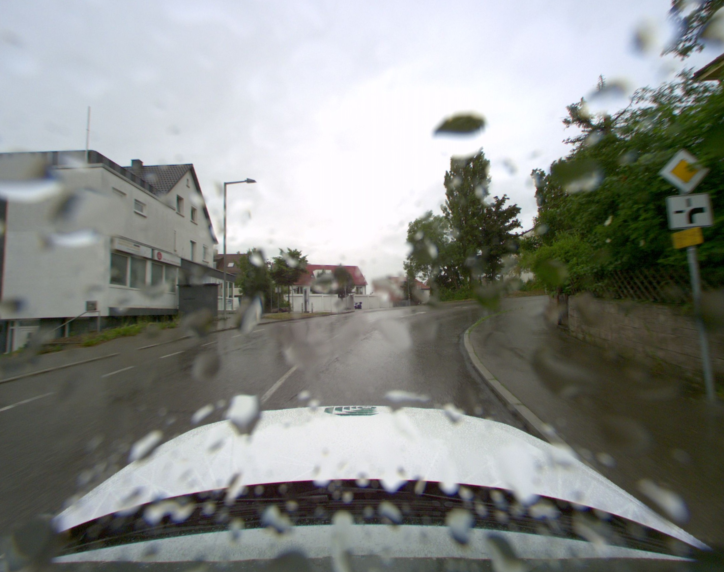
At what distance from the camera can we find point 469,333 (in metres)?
9.88

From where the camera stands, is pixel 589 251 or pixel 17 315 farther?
pixel 17 315

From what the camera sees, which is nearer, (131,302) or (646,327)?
(646,327)

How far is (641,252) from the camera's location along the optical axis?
613 cm

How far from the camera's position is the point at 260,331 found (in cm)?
1266

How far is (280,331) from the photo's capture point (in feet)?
40.9

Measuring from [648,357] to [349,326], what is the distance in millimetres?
9918

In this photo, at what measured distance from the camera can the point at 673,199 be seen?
422cm

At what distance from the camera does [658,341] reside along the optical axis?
5316mm

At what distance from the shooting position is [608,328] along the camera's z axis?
6801 millimetres

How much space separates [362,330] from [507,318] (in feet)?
20.5

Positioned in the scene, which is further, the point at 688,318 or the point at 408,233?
the point at 408,233

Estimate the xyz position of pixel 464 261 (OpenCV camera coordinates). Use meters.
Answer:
(13.13, -3.10, 42.07)

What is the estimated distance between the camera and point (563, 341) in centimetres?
790

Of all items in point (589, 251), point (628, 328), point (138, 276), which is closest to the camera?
point (628, 328)

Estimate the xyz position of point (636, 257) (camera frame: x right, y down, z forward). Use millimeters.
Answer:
(4827, -493, 5909)

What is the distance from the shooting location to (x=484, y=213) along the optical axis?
136 ft

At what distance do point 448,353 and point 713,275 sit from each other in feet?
14.5

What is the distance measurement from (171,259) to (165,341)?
9.29 m

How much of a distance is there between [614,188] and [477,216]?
38.1m

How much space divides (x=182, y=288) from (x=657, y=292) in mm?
19496

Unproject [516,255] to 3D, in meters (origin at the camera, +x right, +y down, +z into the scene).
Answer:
(7.14, -1.40, 15.25)

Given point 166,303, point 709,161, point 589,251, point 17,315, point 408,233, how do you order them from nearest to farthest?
point 709,161
point 589,251
point 17,315
point 166,303
point 408,233
